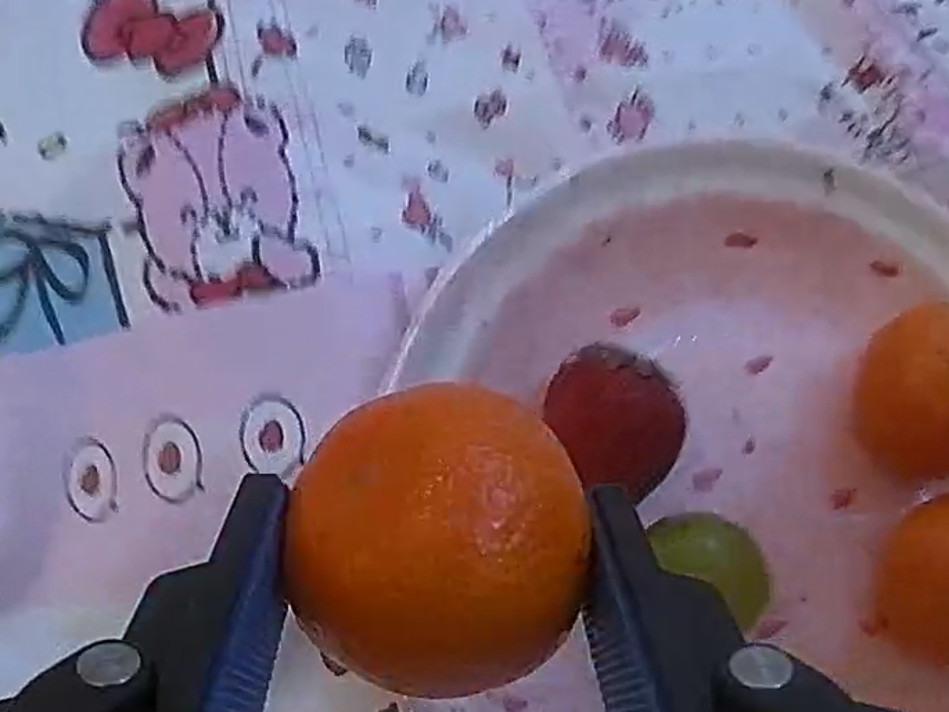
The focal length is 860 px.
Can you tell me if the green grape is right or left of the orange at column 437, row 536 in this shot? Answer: right
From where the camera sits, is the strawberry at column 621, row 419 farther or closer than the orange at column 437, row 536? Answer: farther
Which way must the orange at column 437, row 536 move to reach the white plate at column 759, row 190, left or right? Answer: right
